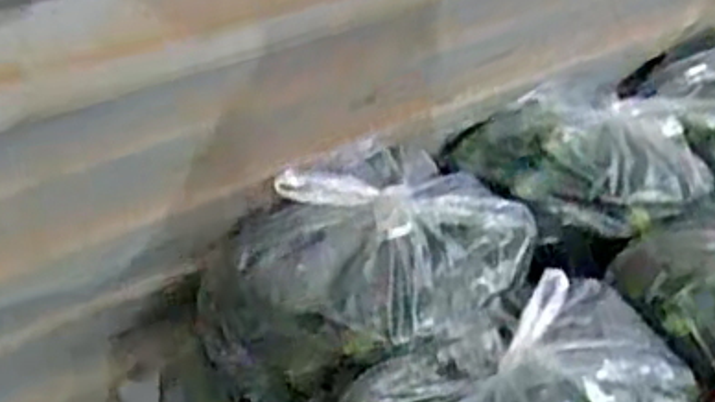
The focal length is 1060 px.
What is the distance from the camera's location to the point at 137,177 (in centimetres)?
83.4

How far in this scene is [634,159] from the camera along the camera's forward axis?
1.177 meters

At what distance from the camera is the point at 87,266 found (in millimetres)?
875

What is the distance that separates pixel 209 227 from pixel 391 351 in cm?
20.0

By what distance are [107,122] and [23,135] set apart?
75 mm

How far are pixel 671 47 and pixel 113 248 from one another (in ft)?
2.842

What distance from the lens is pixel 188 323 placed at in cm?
102.3

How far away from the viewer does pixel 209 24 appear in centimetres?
78.7

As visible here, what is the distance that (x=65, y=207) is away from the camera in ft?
2.616

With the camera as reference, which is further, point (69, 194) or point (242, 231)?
point (242, 231)

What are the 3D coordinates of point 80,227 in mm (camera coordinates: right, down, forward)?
(-221, 21, 832)

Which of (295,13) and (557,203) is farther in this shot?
(557,203)

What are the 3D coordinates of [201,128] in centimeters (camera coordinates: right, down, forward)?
(-12.4, -5.8, 84.2)

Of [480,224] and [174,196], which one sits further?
[480,224]

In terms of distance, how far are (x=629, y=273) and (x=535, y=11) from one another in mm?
283

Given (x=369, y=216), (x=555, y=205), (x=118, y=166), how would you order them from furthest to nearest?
(x=555, y=205), (x=369, y=216), (x=118, y=166)

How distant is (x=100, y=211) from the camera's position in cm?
83.5

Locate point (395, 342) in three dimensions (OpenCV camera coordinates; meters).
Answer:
(0.032, 0.120, 0.914)

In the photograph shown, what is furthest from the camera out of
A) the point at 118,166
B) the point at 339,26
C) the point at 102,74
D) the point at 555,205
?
the point at 555,205

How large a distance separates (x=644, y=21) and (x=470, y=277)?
1.681 feet

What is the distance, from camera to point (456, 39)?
106.3cm

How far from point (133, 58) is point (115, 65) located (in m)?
0.016

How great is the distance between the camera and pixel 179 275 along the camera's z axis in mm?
976
